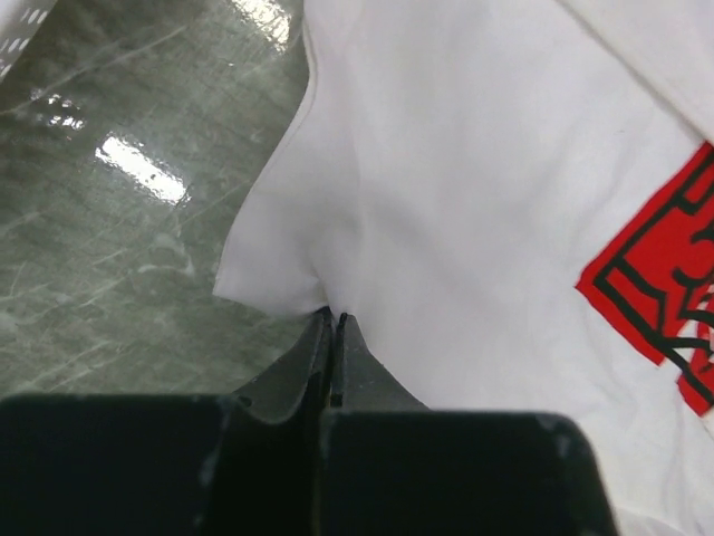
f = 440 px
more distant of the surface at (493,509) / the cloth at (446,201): The cloth at (446,201).
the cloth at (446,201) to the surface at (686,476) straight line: 326 millimeters.
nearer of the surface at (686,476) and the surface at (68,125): The surface at (68,125).
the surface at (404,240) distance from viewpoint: 225 millimeters.
